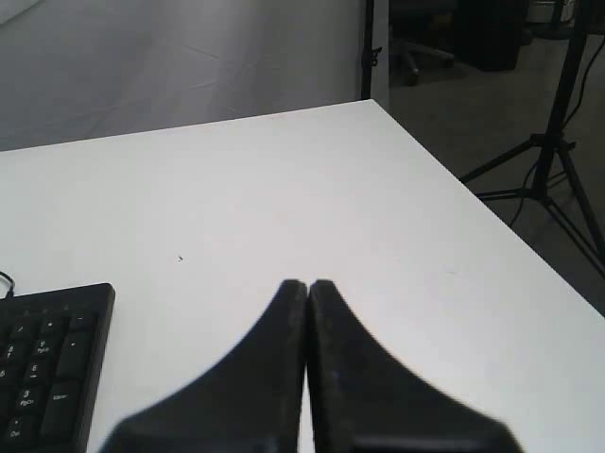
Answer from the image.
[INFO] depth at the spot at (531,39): 395.7 centimetres.
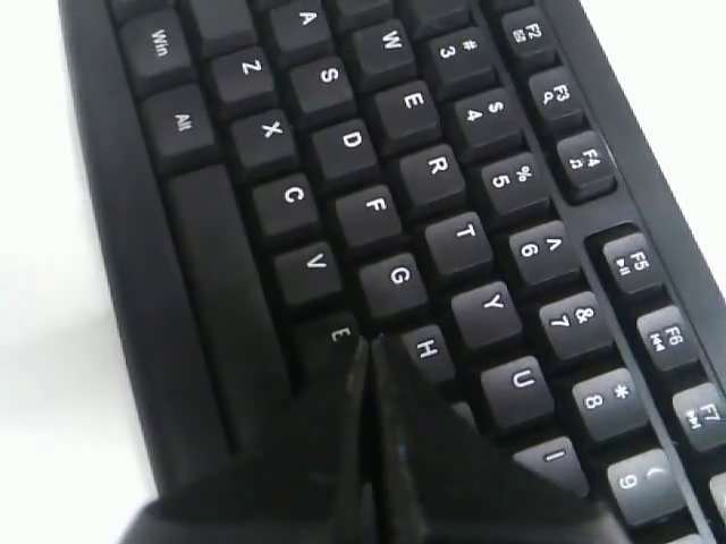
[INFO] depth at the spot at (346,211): 14.1 centimetres.
